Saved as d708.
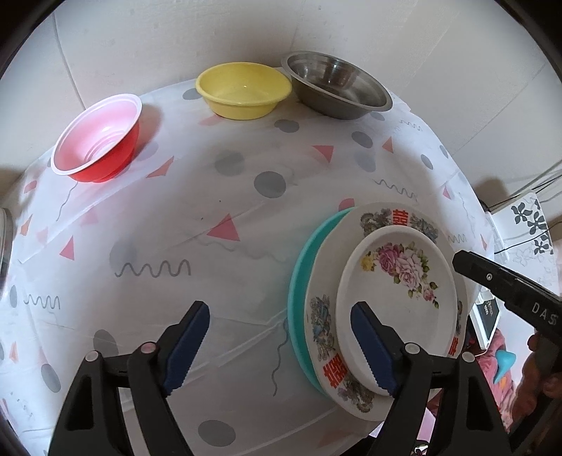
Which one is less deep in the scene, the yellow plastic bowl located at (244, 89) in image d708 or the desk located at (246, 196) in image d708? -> the desk
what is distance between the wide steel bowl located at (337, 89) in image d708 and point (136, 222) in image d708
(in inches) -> about 13.6 inches
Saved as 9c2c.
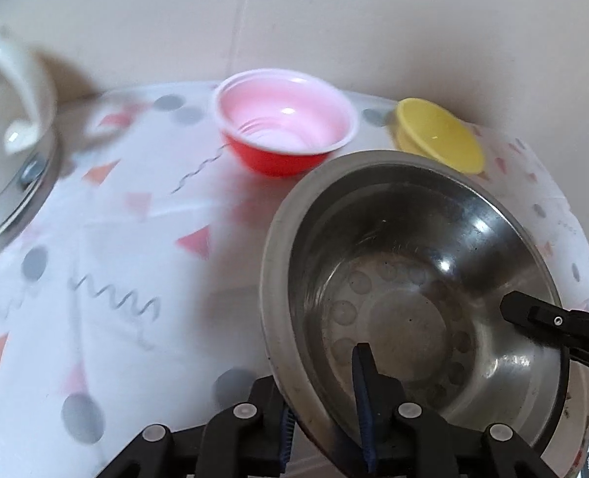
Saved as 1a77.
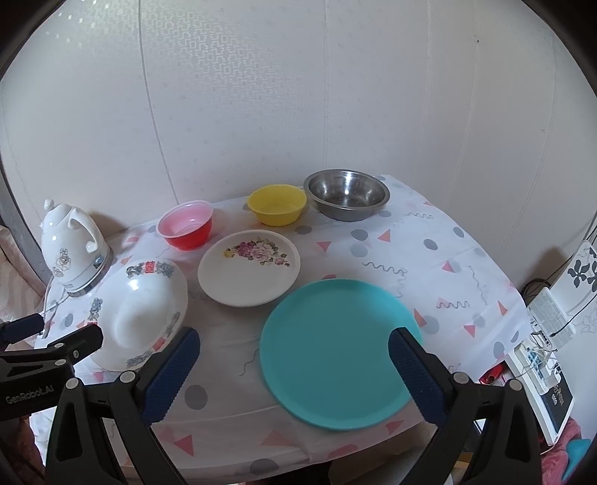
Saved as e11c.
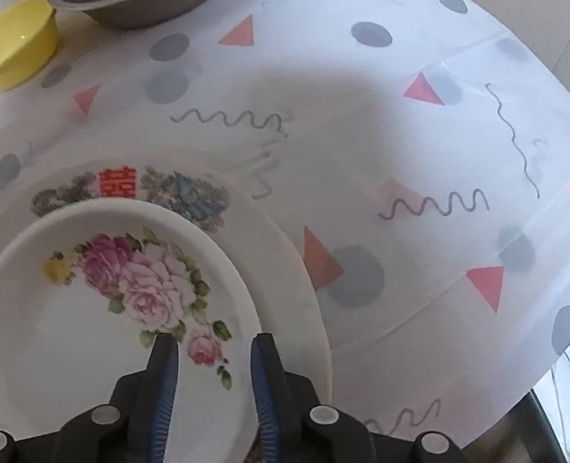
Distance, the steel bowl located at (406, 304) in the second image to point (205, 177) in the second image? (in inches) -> about 7.0 inches
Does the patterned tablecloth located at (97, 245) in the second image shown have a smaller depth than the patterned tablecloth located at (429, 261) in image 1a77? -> yes
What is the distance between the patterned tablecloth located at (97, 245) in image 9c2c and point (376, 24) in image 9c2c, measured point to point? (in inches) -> about 14.3 inches
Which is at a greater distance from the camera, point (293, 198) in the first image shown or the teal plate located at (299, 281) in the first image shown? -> point (293, 198) in the first image shown
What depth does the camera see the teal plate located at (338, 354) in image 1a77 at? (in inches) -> about 10.0 inches
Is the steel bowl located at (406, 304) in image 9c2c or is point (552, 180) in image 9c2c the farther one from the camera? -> point (552, 180) in image 9c2c
